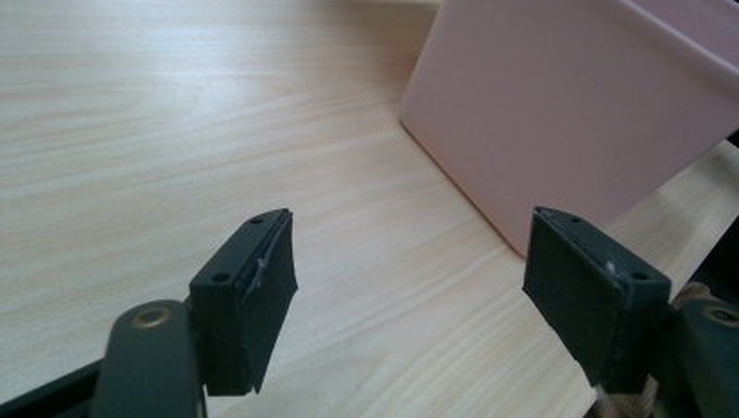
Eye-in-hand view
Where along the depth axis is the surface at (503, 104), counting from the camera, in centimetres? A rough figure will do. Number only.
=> 22
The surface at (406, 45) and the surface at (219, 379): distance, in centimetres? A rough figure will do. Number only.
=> 35
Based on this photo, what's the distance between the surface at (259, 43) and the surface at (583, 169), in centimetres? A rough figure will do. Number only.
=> 23
